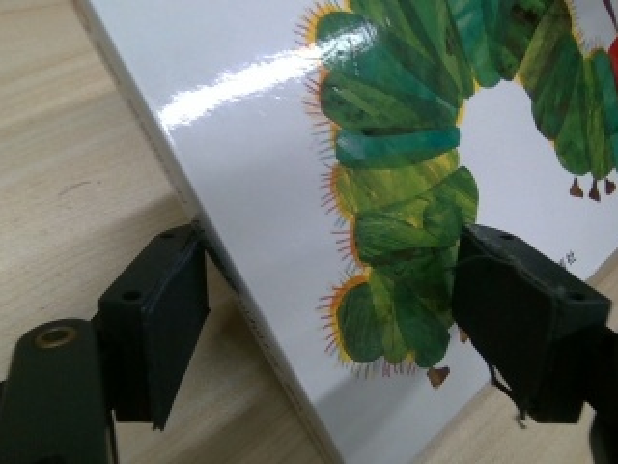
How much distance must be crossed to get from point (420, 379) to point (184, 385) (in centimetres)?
6.1

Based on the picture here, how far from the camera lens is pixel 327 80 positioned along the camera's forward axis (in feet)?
0.315

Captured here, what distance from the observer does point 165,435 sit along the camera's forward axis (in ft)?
0.338

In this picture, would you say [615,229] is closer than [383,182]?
No

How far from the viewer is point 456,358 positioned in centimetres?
10.0

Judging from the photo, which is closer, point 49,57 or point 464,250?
point 464,250

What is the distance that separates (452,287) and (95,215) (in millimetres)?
100

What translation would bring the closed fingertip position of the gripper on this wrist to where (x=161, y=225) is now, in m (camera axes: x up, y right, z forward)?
(0.010, -0.051, 0.011)

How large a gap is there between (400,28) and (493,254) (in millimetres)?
54

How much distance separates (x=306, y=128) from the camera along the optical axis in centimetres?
9.1

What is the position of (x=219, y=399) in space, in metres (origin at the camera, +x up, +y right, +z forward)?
(-0.044, -0.024, 0.110)

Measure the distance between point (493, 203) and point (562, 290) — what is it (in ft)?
0.135

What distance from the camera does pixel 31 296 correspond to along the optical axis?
10.7 centimetres

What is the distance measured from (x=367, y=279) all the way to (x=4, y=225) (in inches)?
3.89

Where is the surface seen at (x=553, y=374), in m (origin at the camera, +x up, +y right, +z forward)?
(-0.023, 0.040, 0.069)

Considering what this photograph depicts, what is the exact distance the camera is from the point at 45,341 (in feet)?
0.199

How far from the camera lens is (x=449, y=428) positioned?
125 mm

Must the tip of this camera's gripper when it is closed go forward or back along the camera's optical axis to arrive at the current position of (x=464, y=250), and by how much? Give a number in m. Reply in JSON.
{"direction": "back", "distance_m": 0.021}

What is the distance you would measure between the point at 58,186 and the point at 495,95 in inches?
4.89

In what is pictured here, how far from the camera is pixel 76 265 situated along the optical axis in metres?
0.113

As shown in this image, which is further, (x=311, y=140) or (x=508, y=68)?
(x=508, y=68)

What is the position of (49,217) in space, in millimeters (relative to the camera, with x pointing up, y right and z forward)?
(4, -74, 116)

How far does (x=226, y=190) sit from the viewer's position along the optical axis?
79 millimetres

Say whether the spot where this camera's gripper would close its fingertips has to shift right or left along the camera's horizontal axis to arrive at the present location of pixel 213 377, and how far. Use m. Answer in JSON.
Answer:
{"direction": "left", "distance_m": 0.032}

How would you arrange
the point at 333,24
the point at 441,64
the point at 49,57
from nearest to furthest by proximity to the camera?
the point at 333,24 < the point at 441,64 < the point at 49,57

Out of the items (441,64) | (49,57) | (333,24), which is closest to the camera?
(333,24)

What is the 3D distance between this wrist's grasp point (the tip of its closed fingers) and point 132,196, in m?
0.064
